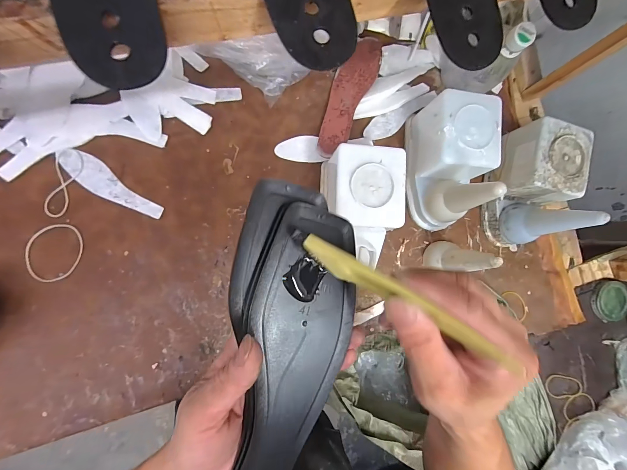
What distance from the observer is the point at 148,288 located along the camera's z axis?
0.49 m

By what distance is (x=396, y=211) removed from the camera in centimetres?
42.4

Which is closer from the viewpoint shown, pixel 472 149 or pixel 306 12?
pixel 306 12

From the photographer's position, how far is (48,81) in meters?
0.46

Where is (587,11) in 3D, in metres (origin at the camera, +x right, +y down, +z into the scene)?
(0.195, -0.159, 0.213)

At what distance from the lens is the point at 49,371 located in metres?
0.46

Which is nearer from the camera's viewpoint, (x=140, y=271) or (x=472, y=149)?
(x=472, y=149)

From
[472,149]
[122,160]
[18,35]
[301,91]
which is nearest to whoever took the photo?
[18,35]

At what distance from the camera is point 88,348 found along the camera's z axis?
0.47 meters

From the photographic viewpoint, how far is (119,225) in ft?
1.58

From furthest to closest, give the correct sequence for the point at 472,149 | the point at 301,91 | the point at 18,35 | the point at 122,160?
the point at 301,91 → the point at 122,160 → the point at 472,149 → the point at 18,35

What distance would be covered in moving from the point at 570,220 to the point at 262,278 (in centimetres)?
47.6

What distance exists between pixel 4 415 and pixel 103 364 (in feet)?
0.46

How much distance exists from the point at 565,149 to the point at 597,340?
393 mm

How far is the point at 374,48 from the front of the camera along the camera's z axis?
52.5cm

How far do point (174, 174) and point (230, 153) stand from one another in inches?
3.71

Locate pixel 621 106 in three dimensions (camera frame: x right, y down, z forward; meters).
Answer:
(0.823, -0.342, 0.790)

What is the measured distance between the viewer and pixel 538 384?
551 mm

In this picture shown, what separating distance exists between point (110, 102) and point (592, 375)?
986 millimetres

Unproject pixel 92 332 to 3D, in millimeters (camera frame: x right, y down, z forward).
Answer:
(-329, 146, 466)

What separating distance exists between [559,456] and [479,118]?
23.92 inches

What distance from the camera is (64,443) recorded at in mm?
1080
